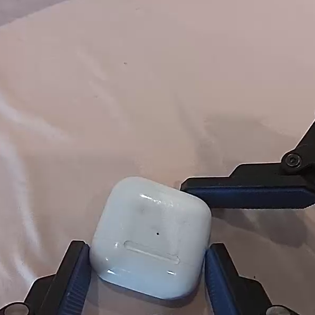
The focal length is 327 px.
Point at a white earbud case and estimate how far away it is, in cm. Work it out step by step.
Pixel: (151, 236)
Endpoints: (134, 292), (171, 187)
Size in the image = √((171 − 134)² + (292 − 187)²) = 111 px
Actual size ≈ 4.5 cm
Depth = focal length × actual size / size in the image = 327 × 4.5 / 111 = 13.3 cm
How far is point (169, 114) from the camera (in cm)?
17.0
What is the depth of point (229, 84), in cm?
18.9
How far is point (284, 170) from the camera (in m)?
0.113
